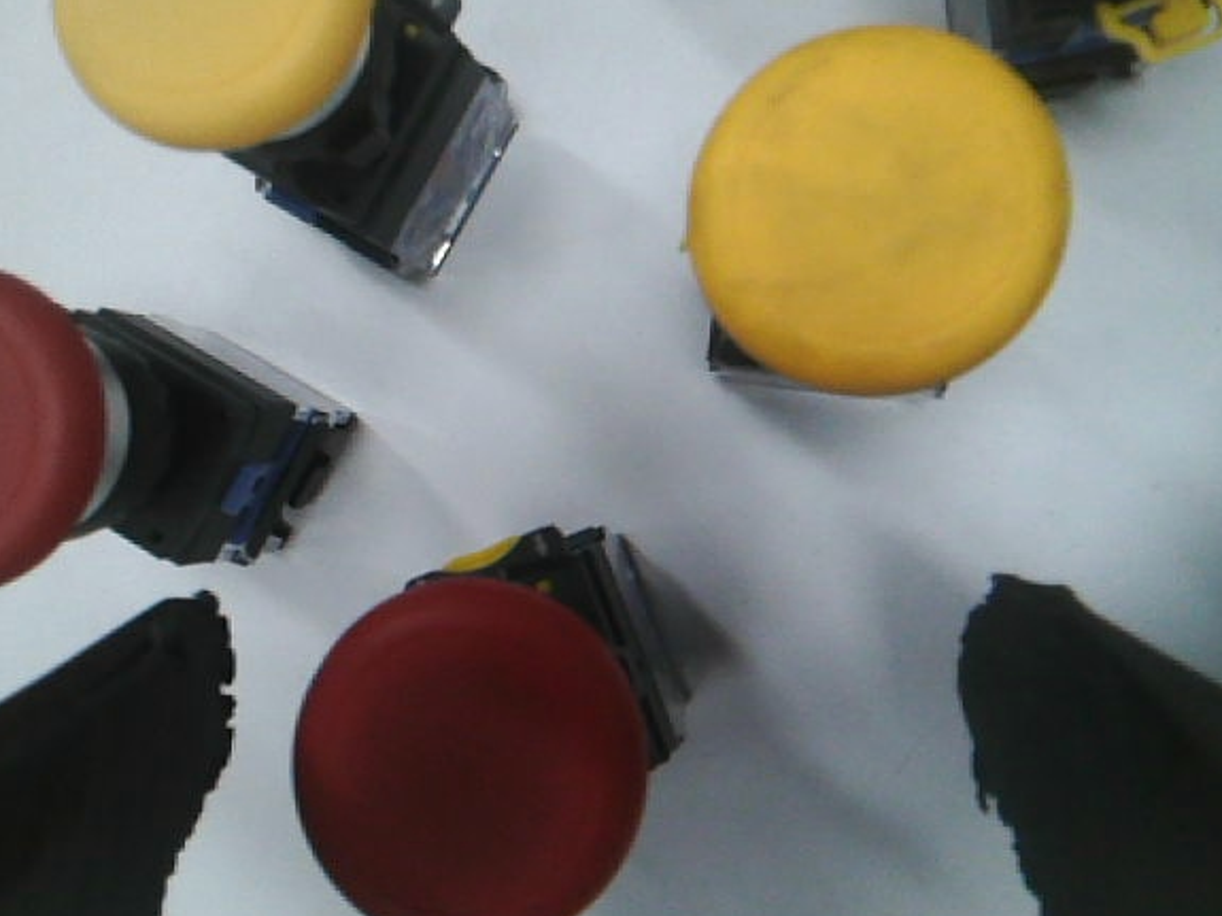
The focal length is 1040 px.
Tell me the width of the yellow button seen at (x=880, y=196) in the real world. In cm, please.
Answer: 3.8 centimetres.
